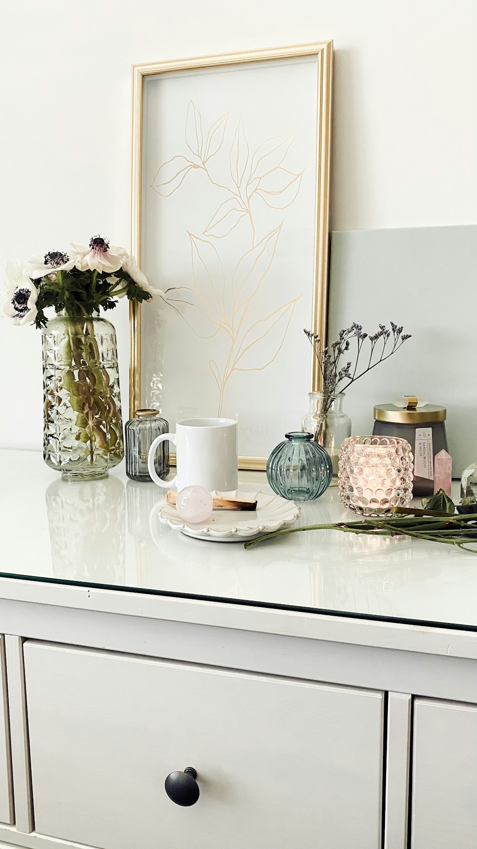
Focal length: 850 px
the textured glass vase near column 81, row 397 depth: 1251 mm
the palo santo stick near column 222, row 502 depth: 1022 mm
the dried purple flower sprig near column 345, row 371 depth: 1196 mm
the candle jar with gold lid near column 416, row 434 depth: 1142 mm
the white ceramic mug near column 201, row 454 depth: 1065 mm
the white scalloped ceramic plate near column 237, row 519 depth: 993 mm
